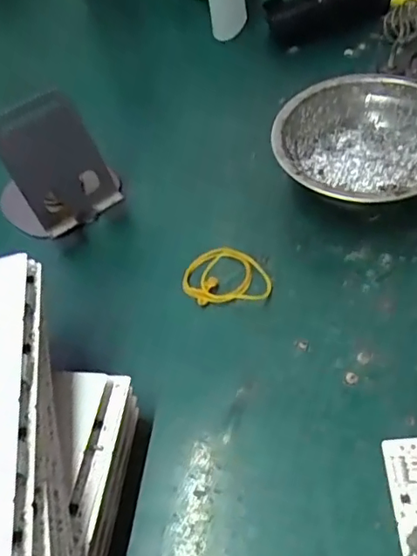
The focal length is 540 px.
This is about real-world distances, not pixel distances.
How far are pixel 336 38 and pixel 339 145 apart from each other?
0.469 ft

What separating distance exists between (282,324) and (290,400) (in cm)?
5.0

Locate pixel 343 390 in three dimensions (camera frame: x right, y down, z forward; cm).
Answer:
(7.4, 6.2, 28.6)

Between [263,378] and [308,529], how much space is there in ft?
0.27

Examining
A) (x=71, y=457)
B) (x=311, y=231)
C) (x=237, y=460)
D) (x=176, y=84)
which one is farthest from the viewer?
(x=176, y=84)

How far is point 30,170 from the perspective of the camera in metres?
0.36

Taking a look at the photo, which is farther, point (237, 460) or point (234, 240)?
point (234, 240)

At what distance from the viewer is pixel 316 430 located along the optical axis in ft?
0.90

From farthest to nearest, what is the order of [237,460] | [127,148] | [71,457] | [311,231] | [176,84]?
[127,148], [176,84], [311,231], [237,460], [71,457]

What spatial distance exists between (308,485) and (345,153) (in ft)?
0.74

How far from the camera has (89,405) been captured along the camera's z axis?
266 millimetres

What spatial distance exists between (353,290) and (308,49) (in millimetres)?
260

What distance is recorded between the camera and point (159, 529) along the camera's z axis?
25.7 cm

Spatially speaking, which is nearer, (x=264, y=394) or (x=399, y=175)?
(x=264, y=394)

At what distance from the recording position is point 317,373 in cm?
29.6

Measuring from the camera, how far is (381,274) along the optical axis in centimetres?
33.0

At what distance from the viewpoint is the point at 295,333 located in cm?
31.4

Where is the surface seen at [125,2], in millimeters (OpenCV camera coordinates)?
(-92, -308, 629)

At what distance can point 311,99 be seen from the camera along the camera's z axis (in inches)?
15.34

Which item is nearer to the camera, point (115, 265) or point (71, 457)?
point (71, 457)

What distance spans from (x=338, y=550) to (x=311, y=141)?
27.4 cm

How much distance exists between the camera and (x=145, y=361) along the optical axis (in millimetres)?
331

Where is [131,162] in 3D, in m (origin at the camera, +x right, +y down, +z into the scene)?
(-0.088, -0.133, 0.641)
